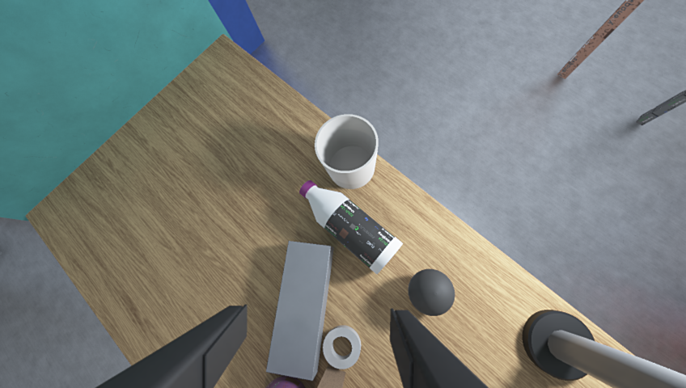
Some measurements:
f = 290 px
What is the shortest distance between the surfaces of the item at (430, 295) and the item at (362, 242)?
about 4.2 centimetres
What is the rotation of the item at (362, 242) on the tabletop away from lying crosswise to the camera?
about 41°
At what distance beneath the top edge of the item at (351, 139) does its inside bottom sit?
about 9.9 centimetres
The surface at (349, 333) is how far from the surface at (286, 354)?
about 9.7 centimetres
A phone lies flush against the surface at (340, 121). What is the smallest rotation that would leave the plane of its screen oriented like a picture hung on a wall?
about 4°
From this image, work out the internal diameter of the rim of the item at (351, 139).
about 8.8 centimetres
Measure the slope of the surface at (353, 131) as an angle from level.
about 87°
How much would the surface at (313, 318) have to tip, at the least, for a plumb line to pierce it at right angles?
about 0°
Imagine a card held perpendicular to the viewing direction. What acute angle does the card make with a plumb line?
about 74°
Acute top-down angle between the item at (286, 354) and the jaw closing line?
about 84°
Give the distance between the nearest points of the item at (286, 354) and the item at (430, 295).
about 12.5 centimetres
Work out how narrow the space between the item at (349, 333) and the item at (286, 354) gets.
about 0.6 centimetres
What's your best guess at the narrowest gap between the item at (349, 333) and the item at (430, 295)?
about 9.7 centimetres
